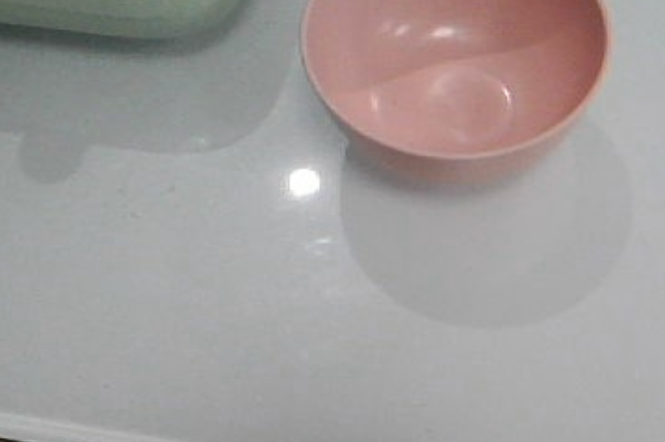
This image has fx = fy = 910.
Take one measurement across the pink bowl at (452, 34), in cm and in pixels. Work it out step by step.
Actual size ≈ 13.3 cm
Edge pixels: (303, 40), (608, 40)
Apparent size = 608 − 303 = 305 px
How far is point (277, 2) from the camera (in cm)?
48.0
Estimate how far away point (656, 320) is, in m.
0.40
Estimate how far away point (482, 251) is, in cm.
41.6
